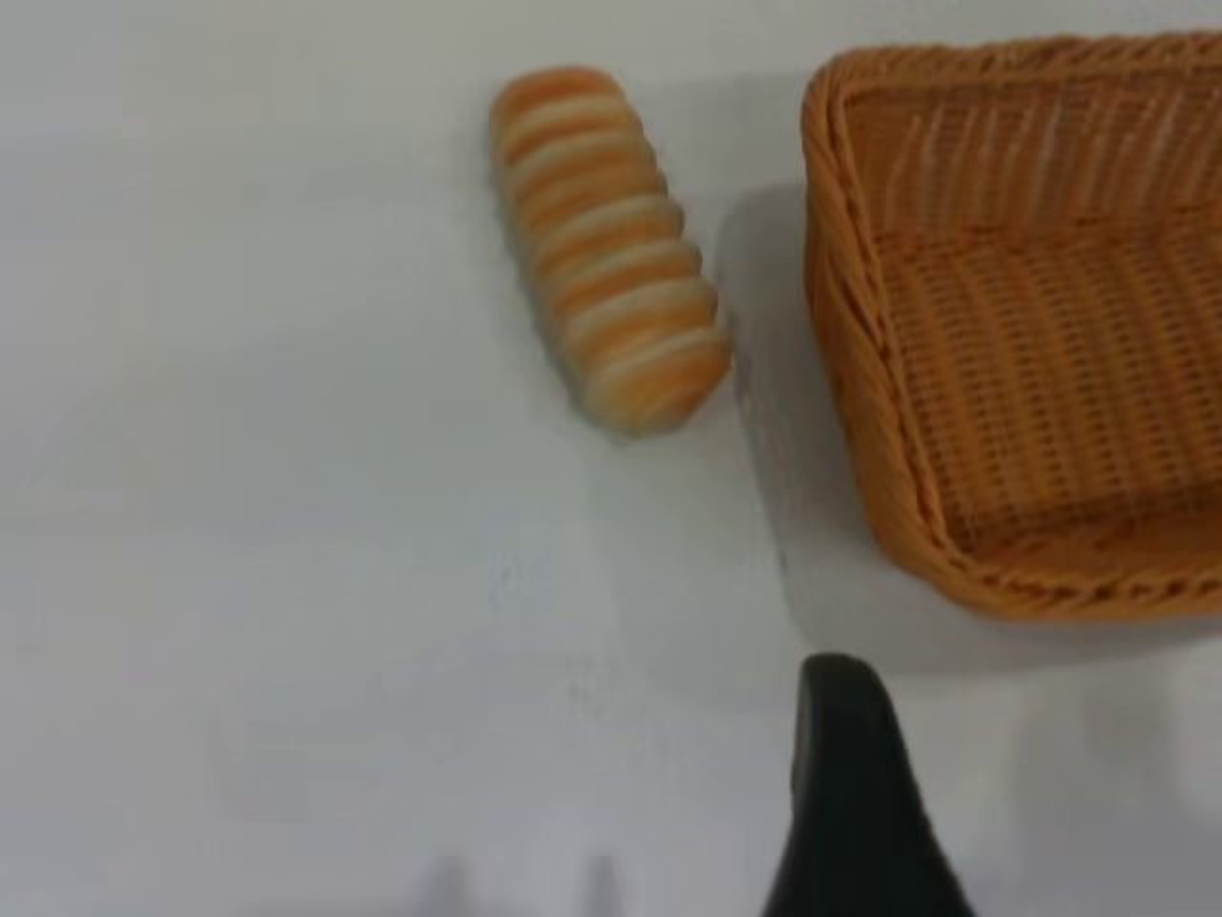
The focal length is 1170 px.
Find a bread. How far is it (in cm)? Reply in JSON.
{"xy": [625, 297], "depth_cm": 41.7}
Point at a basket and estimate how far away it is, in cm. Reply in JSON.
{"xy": [1016, 199], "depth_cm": 47.6}
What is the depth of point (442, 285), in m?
0.452
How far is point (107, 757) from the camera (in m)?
0.375
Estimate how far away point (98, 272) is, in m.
0.432
